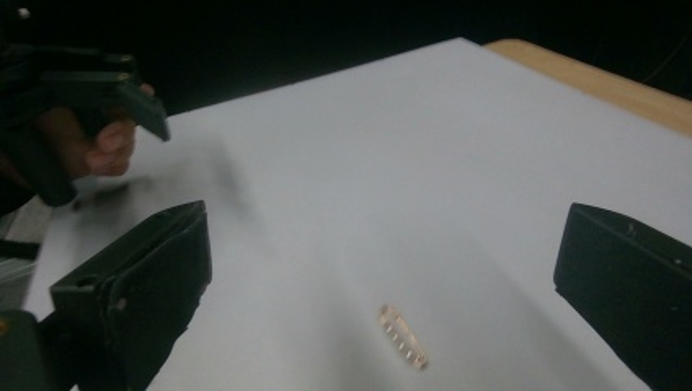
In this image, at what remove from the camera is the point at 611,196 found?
249 millimetres

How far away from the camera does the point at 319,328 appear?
19.9 centimetres

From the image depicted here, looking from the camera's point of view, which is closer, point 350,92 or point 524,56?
point 350,92

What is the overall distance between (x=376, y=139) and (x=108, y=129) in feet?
0.69

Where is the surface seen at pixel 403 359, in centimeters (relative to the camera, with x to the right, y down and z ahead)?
(3.0, 8.5, 18.2)

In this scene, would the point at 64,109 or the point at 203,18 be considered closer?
the point at 64,109

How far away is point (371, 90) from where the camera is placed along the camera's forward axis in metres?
0.40

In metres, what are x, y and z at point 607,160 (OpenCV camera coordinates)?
(0.207, -0.027, 0.278)

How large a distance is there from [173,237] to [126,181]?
0.967ft

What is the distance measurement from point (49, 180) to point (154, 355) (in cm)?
25.9

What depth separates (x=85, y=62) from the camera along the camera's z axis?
0.22m

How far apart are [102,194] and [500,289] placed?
32.3cm

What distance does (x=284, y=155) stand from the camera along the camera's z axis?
1.060 feet

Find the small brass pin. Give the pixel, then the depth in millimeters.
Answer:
(403, 338), 190 millimeters

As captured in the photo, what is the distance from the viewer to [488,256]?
0.22 metres

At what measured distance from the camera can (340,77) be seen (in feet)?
1.43

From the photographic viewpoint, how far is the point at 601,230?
77mm

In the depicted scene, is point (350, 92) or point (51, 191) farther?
point (350, 92)
